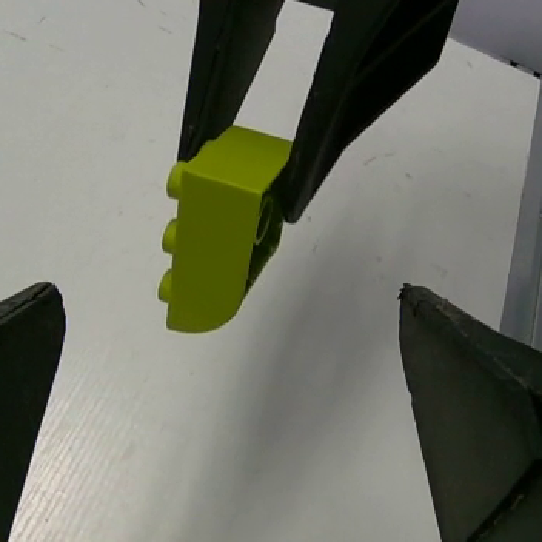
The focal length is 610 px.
(1) What's the distance to the lime-yellow lego from the camera position?
(A) 52.4cm
(B) 14.1cm
(C) 7.3cm
(D) 27.1cm
Solution: B
(2) What size is the lime-yellow lego along its longest edge?
(A) 5.1cm
(B) 7.9cm
(C) 12.2cm
(D) 18.9cm
Solution: A
